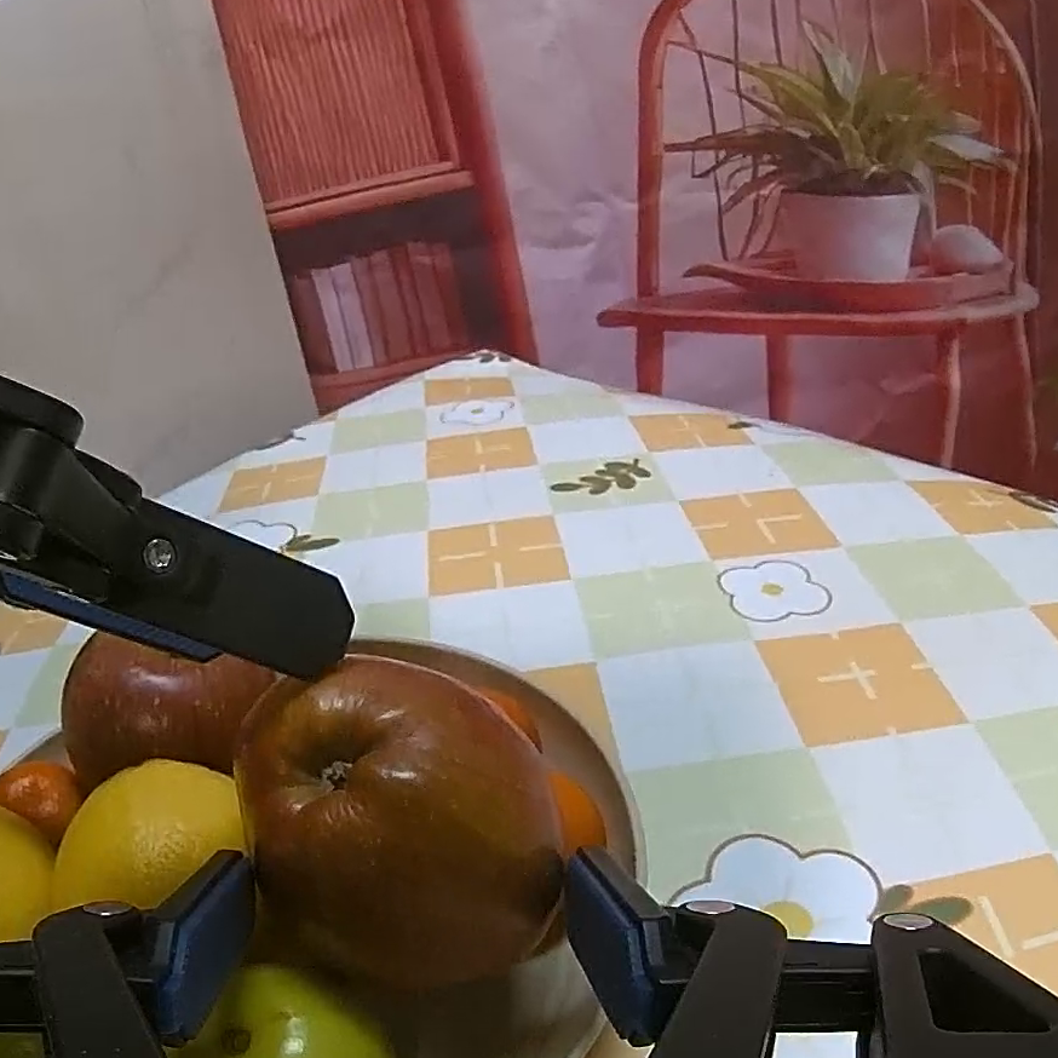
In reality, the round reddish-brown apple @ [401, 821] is 5cm wide.
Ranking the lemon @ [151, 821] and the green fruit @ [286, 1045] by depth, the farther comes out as the lemon.
